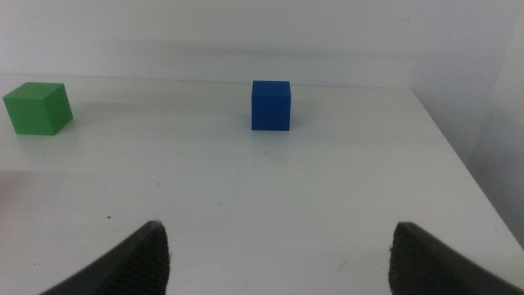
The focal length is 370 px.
In this image, the green cube at <37, 102> sits on the gripper's left.
The camera is separated from the green cube at <37, 102> by 0.45 m.
The image puts the blue cube at <272, 91> at a depth of 0.48 m.
